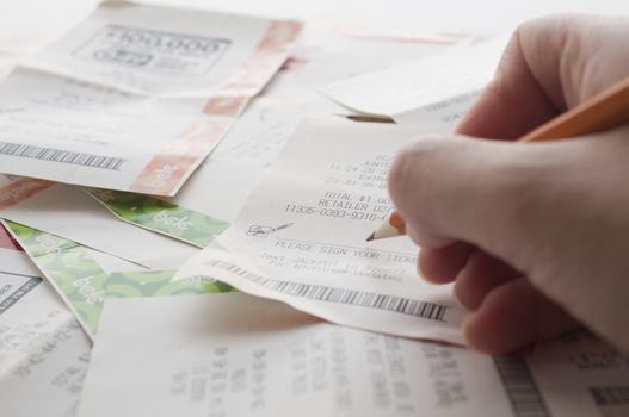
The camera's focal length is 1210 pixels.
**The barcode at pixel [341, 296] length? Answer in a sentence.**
The true length of the barcode at pixel [341, 296], not its pixel size, is 0.065 metres.

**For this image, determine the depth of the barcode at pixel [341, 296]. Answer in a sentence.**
Relative to the camera, the barcode at pixel [341, 296] sits at a depth of 0.323 metres.

